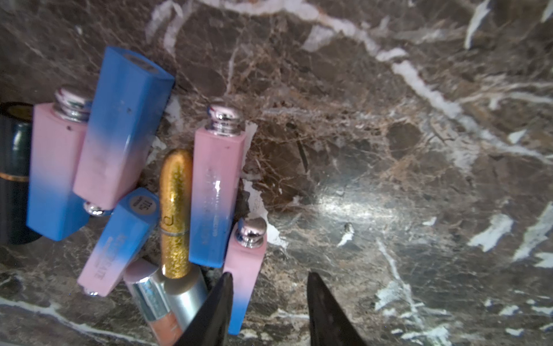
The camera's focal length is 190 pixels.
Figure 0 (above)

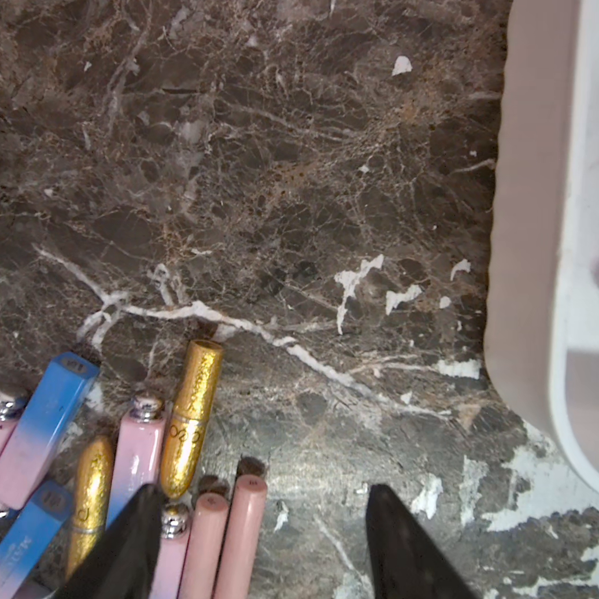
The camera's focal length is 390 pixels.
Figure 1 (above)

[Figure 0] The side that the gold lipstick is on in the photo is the left.
